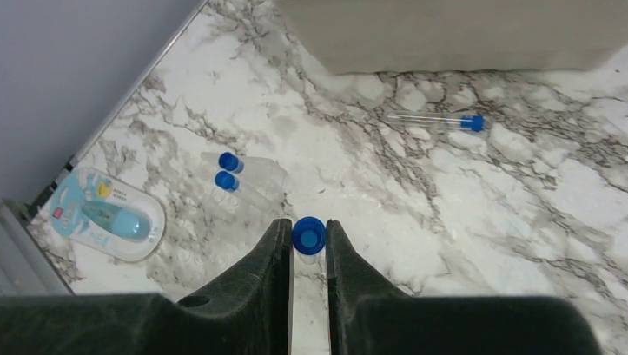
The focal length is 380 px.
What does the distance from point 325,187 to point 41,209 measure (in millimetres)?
375

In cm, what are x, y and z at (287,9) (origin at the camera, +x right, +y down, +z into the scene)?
(-1.8, -11.9, 26.8)

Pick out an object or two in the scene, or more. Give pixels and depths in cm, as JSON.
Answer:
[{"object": "blue-capped tube", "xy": [308, 234], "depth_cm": 13.7}]

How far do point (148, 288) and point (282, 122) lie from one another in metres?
0.21

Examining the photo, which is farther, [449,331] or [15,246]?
[15,246]

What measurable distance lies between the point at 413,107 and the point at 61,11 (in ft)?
1.25

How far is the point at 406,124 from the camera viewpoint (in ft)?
1.11

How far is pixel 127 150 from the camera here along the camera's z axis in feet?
1.43

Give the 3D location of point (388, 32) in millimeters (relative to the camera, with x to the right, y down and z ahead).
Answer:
(56, -108, 280)

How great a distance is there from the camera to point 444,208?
306 millimetres

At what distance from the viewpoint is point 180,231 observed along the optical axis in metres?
0.38

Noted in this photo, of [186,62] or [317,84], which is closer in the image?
[317,84]

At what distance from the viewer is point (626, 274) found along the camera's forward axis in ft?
0.83

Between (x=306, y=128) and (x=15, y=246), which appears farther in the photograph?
(x=15, y=246)

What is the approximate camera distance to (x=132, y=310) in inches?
1.32

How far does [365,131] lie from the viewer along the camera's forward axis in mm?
349

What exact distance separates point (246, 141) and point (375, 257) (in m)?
0.18

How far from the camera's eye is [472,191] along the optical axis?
30.3 cm
